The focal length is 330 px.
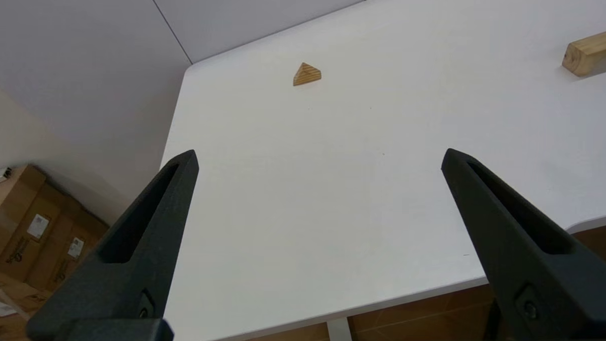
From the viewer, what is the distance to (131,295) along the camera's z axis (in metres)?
0.069

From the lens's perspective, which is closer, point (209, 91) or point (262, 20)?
point (209, 91)

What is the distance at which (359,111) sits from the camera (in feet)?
1.484

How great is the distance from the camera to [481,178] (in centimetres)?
10.1

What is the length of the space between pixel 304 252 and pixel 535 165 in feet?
0.815

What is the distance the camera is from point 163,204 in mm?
91

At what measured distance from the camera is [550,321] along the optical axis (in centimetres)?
6.9

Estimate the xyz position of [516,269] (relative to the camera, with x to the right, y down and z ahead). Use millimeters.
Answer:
(53, 25, 81)

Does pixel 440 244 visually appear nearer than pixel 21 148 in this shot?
Yes

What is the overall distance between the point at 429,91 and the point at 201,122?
1.181ft

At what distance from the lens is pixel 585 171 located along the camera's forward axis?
30.5 cm

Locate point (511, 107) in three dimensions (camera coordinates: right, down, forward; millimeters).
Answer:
(243, -73, 379)

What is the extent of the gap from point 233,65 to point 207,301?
46.9 cm

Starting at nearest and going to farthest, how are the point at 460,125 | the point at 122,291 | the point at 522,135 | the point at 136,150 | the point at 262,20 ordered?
the point at 122,291
the point at 522,135
the point at 460,125
the point at 262,20
the point at 136,150

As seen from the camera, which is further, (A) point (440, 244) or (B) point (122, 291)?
(A) point (440, 244)

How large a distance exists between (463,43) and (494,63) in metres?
0.067

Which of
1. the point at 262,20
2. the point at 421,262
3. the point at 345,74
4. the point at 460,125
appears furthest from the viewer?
the point at 262,20

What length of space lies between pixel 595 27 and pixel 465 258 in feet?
1.251

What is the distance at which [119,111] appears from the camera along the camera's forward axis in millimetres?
795

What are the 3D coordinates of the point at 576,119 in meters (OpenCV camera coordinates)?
(0.290, -0.054, 0.344)

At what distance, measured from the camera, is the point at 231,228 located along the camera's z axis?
1.258 ft

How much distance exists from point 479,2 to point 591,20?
15.9 cm

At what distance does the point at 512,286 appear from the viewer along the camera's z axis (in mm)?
82
